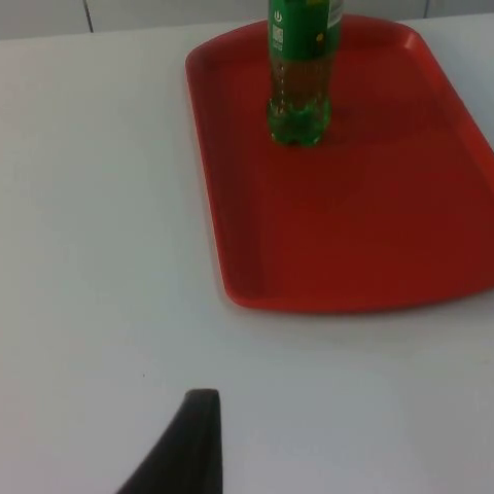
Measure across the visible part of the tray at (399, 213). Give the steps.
Real size ~ 25.7 cm
Edge pixels: (207, 187), (484, 138)
Size in the image = sqrt((484 - 207)**2 + (187 - 138)**2) = 281 px
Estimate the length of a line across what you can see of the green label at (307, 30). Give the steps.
Real size ~ 5.6 cm
Edge pixels: (269, 30), (340, 30)
Size in the image = 340 - 269 = 71 px
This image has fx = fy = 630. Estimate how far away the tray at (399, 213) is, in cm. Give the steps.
Distance from the camera = focal length * real size / size in the image = 630 * 25.7 / 281 = 57.6 cm
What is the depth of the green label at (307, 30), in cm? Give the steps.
Distance from the camera = focal length * real size / size in the image = 630 * 5.6 / 71 = 49.7 cm
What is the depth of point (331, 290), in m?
0.48
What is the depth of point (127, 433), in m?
0.41
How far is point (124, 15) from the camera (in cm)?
71.4
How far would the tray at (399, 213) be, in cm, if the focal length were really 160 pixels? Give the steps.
Distance from the camera = focal length * real size / size in the image = 160 * 25.7 / 281 = 14.6 cm
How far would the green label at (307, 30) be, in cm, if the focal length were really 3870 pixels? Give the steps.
Distance from the camera = focal length * real size / size in the image = 3870 * 5.6 / 71 = 305.2 cm
